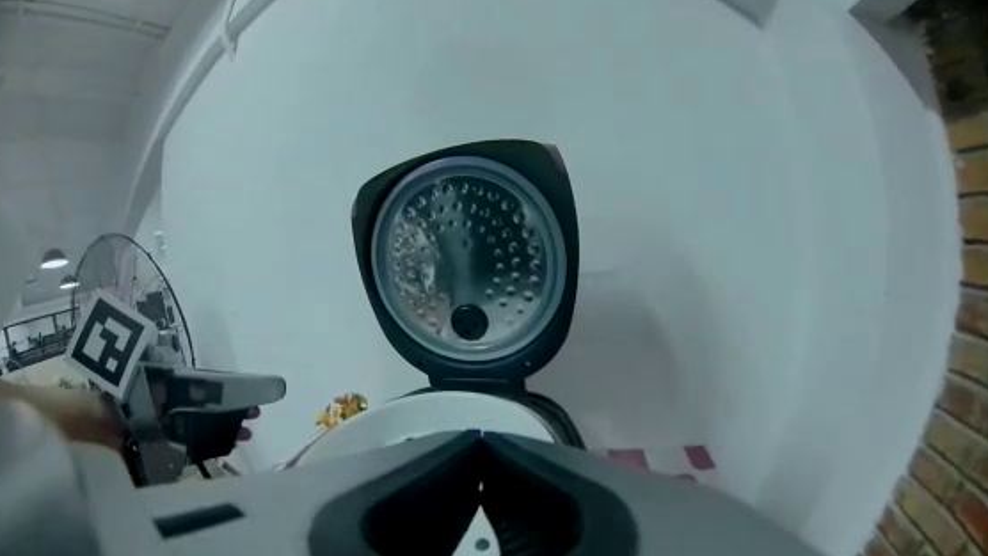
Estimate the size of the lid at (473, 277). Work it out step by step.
Actual span: about 26.4 cm
Edges: (452, 150), (491, 381)
Apparent span = sqrt((491 - 452)^2 + (381 - 150)^2) = 234 px
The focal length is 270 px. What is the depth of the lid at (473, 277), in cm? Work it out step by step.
Depth = focal length * actual span / apparent span = 270 * 26.4 / 234 = 30.5 cm
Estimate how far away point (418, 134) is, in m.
0.410
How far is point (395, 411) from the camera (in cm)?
30.0
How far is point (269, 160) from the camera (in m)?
0.526
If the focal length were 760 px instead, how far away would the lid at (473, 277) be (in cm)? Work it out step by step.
Depth = focal length * actual span / apparent span = 760 * 26.4 / 234 = 85.7 cm
